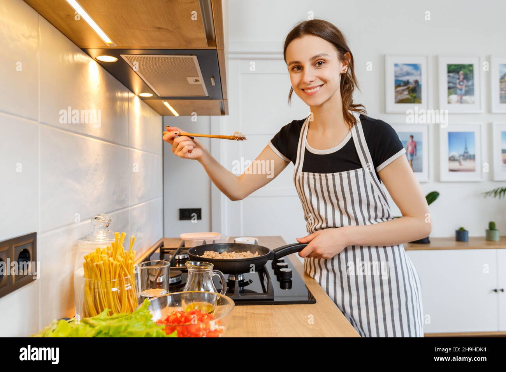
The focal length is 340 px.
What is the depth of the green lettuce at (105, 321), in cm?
48.4
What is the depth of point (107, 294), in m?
0.719
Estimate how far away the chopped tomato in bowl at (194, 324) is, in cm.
62.2
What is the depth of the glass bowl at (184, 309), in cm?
71.9
